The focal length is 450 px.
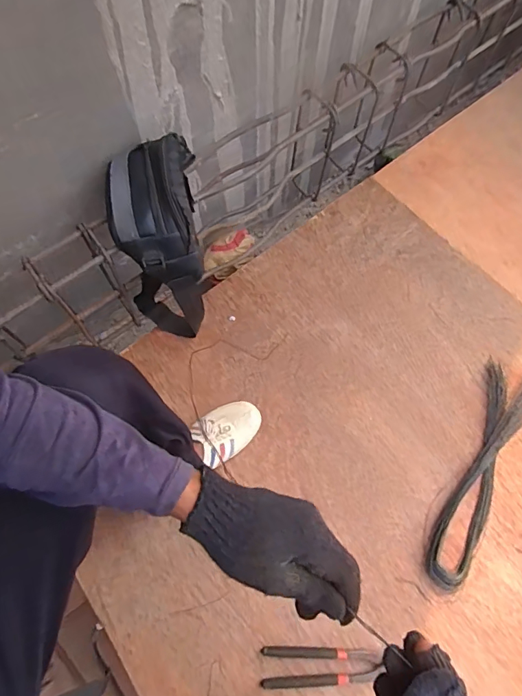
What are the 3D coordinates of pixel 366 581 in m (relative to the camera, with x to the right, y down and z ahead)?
(0.178, 0.393, 0.761)

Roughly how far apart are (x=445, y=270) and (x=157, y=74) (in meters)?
0.700

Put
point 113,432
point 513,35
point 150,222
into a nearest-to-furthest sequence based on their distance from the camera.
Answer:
point 113,432 < point 150,222 < point 513,35

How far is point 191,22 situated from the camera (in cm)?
68.2

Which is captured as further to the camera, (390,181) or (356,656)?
(390,181)

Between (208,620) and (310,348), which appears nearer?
(208,620)

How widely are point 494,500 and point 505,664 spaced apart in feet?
0.818

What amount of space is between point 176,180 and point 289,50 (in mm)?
395

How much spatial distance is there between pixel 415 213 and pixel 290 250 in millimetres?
321

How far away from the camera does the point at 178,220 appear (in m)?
0.691

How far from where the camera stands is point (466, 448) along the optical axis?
842 mm

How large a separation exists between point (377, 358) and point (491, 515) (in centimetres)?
34.7

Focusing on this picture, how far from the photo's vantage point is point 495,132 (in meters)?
1.152

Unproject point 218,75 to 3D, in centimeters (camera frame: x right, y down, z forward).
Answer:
(-7.4, -47.0, 78.0)

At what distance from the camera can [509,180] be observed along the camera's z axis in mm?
1105

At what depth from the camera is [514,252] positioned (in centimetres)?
103.6

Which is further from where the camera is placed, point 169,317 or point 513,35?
point 513,35

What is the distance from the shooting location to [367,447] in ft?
2.791

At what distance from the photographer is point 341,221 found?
1.081 m

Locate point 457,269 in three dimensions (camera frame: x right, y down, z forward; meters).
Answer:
(0.443, -0.177, 1.017)

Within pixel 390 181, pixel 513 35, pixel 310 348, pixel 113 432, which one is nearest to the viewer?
pixel 113 432

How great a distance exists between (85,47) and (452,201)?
84.8cm

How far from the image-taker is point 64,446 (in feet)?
1.129
